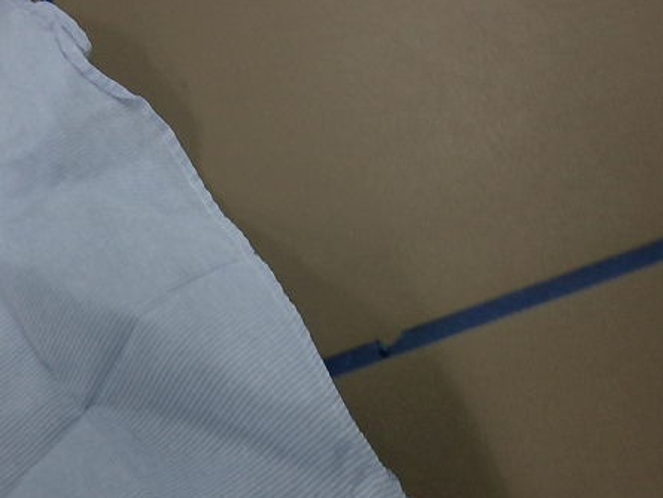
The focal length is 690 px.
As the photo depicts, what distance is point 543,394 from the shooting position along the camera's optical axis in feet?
1.008

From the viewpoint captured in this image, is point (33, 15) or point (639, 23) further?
point (33, 15)

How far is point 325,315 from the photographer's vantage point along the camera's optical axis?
1.096 feet

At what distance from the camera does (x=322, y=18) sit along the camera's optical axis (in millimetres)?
395

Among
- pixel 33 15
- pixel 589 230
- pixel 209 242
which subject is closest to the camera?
pixel 589 230

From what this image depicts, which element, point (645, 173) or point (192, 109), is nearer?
point (645, 173)

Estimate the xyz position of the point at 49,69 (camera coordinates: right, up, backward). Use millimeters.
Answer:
(-175, 111, -412)

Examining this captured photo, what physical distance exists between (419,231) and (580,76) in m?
0.115

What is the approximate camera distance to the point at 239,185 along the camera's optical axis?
1.204 ft

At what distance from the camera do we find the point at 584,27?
36.5 cm

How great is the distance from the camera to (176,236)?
35.7cm

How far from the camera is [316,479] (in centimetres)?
29.4

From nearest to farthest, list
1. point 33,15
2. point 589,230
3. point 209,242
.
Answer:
point 589,230 < point 209,242 < point 33,15

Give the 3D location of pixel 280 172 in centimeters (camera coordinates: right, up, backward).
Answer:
(-2.7, 4.1, -36.5)

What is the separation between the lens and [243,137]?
376 mm

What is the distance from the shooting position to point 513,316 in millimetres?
320

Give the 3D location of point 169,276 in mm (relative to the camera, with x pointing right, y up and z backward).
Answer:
(-83, -14, -348)

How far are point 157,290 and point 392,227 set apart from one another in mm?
123

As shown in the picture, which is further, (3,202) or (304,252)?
(3,202)

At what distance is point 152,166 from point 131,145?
2.1cm

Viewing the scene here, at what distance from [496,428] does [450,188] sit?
0.115 metres

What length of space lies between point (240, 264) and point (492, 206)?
0.126 metres

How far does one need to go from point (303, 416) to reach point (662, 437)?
5.78 inches
